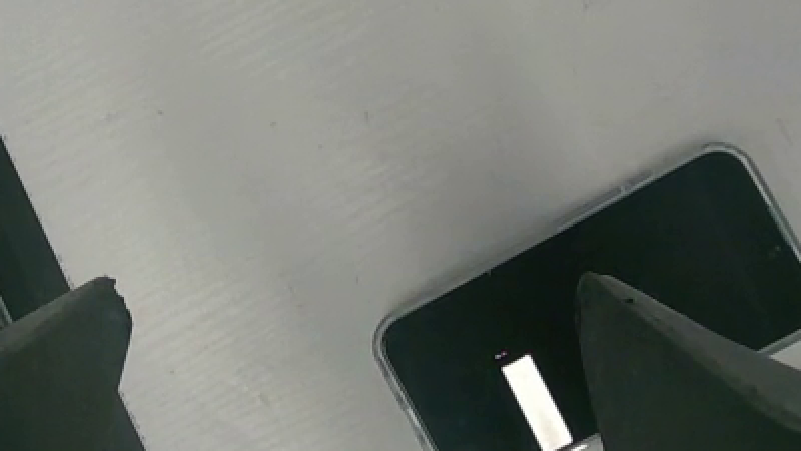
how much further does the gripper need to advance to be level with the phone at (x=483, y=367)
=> 5.2cm.
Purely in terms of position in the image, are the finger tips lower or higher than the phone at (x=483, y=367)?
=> Higher.
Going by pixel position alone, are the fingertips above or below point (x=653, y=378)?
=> Above.
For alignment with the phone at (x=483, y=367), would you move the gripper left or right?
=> Right.
